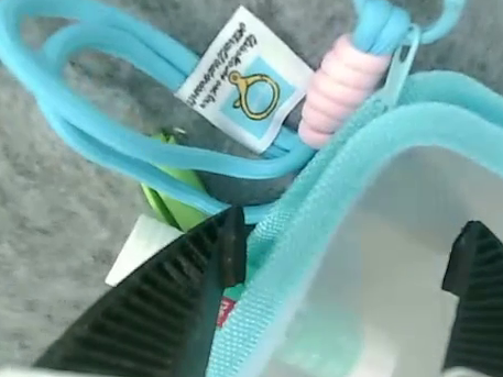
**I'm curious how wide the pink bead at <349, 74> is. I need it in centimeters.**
~1.3 centimeters

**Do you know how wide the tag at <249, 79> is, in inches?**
~1.0 inches

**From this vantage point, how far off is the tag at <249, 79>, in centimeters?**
~12.8 centimeters

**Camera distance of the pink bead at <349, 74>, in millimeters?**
~118 millimeters

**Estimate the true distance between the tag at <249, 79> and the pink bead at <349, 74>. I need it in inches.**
~1.0 inches

